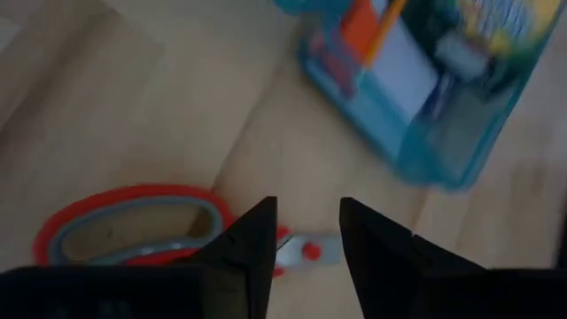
**Looking at the gripper, is the orange pencil @ (394, 14) off to its left or its right?**
Right.

**Along the gripper's pointing direction, how far is the fingertip plane from the orange pencil @ (394, 14)?**
9.2 cm.

**From the gripper's perspective, how far above or below its aim is the orange pencil @ (394, 14)?**
8.0 cm up.

